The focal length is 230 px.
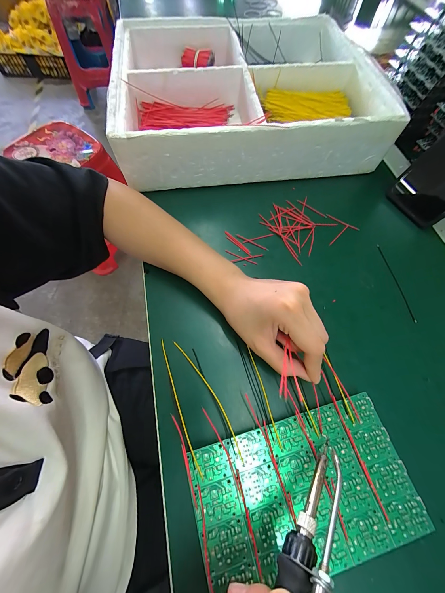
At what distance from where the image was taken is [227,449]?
7.64 inches

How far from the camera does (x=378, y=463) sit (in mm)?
193

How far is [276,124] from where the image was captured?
0.268 meters

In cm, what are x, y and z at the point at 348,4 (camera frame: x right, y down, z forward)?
(52.9, -122.1, 95.4)

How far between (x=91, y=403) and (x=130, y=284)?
3.001 ft

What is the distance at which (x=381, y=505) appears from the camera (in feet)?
0.596

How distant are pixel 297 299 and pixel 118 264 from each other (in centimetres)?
115.6

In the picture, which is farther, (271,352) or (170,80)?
(170,80)

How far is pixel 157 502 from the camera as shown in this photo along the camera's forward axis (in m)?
0.341

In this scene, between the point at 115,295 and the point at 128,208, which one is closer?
the point at 128,208

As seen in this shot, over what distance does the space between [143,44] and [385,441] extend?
0.710 metres

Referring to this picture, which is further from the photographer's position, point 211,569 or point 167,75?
point 167,75

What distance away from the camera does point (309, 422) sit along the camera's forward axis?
0.205m

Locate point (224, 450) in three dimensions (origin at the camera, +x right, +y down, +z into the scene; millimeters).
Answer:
(2, 131, 194)

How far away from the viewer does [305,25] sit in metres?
0.402

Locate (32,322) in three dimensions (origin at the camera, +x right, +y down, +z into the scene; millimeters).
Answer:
(-174, 24, 209)

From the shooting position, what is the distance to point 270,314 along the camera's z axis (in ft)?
0.615

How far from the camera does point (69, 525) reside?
233 mm

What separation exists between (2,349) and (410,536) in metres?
0.347

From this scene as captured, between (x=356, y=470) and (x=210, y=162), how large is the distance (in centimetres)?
36.1

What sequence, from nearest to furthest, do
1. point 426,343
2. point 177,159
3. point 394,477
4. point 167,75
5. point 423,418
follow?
1. point 394,477
2. point 423,418
3. point 426,343
4. point 177,159
5. point 167,75

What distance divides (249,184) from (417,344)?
0.295m

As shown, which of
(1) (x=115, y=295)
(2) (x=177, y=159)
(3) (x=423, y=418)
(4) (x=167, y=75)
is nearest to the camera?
(3) (x=423, y=418)
